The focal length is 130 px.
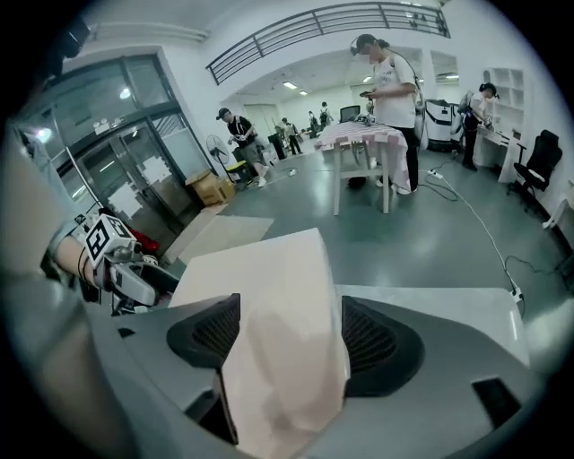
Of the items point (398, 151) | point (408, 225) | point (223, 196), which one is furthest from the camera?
point (223, 196)

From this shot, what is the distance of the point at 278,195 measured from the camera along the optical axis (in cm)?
204.2

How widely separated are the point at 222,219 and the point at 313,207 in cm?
149.9

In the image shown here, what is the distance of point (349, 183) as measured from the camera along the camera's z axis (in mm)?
1632

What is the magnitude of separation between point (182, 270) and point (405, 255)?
235.4cm

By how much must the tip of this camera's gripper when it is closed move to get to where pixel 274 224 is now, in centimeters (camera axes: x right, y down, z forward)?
(-16.4, -13.1, 141.5)

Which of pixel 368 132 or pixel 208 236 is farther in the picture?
pixel 208 236

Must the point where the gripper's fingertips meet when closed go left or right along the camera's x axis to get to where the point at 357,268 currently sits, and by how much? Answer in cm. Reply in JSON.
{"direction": "right", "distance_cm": 47.1}

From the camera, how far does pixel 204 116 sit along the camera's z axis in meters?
2.42

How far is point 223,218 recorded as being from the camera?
211.9 centimetres

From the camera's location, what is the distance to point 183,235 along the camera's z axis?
2.29 meters

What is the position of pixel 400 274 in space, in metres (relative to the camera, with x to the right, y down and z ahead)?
(0.714, 0.280, 0.711)

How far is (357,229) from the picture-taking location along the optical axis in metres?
1.09

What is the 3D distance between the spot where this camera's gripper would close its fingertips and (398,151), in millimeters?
1101

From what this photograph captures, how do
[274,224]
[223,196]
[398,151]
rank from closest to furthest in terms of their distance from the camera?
[398,151], [274,224], [223,196]

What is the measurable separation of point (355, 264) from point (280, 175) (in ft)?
8.14

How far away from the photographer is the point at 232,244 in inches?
59.24

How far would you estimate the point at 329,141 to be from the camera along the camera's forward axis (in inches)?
30.62

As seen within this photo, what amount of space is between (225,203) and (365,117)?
2.64m

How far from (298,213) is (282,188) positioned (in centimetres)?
86.0

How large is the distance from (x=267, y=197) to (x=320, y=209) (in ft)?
3.30

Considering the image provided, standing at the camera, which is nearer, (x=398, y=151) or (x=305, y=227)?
(x=398, y=151)

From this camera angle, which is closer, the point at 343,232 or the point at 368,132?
the point at 368,132

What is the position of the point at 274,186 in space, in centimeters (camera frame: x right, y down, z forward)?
(-27.4, -81.1, 237.7)

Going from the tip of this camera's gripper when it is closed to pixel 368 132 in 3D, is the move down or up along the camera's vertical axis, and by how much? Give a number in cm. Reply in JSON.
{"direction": "up", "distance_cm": 72.1}

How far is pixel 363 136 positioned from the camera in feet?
2.24

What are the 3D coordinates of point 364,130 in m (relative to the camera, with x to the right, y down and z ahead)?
(0.541, -0.735, 0.773)
